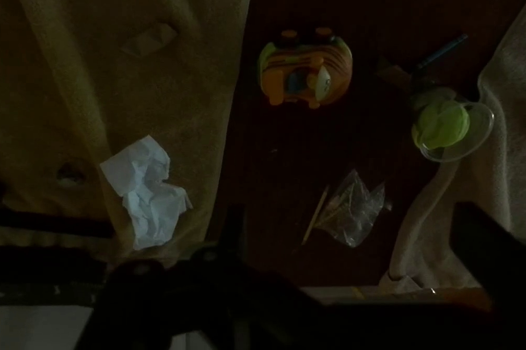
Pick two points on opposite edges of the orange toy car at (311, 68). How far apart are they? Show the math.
Physical size ≈ 11.5 cm
Edge pixels: (259, 70), (351, 67)
Size in the image = √((351 - 259)² + (70 - 67)²) = 92 px
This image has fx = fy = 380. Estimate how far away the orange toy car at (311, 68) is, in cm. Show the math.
Depth = focal length · physical size / size in the image = 380 · 11.5 / 92 = 47.5 cm
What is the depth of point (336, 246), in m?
0.813
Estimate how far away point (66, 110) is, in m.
0.501
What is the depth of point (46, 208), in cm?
61.7
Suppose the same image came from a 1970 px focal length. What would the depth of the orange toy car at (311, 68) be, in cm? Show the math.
Depth = focal length · physical size / size in the image = 1970 · 11.5 / 92 = 246.2 cm
